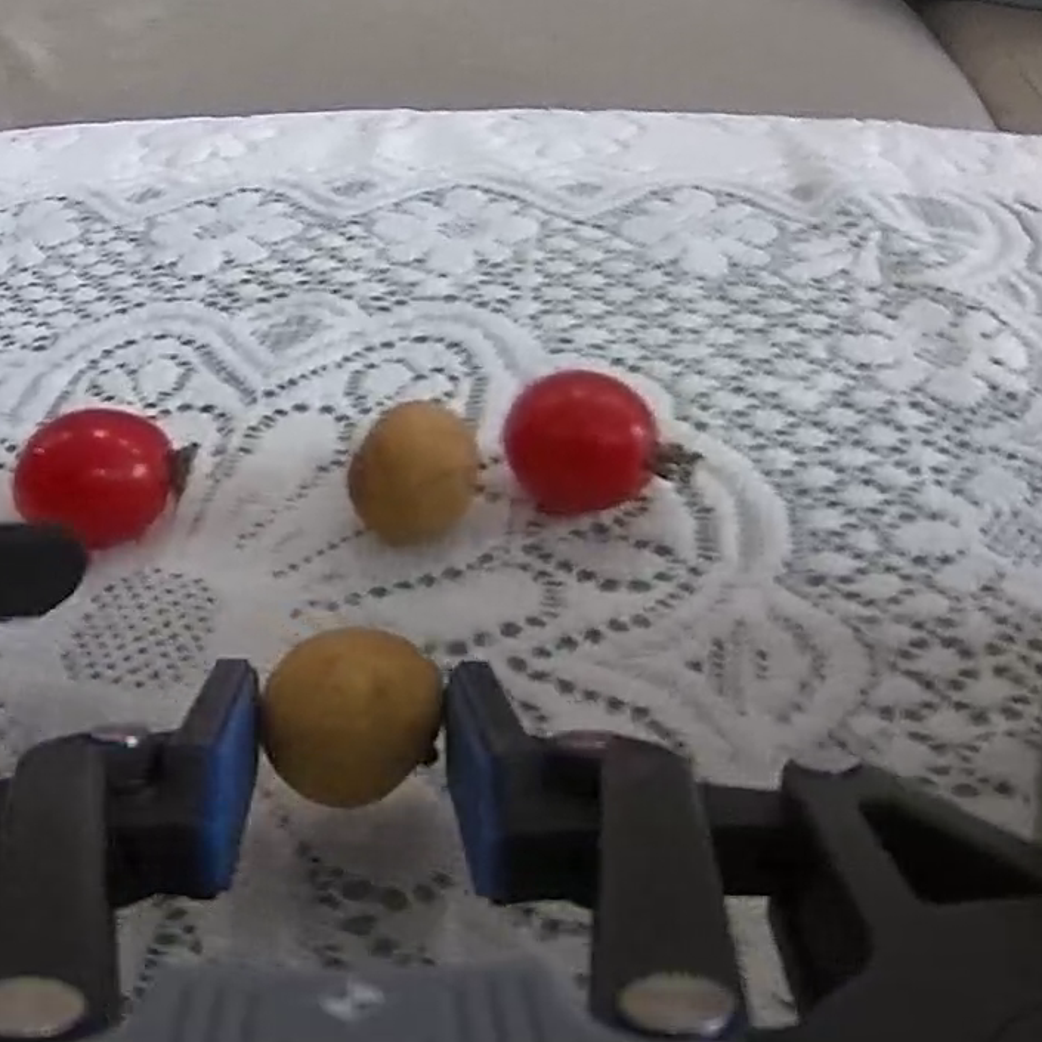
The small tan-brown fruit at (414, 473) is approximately 2.5 cm in width.
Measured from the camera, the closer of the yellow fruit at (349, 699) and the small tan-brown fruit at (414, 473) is the yellow fruit.
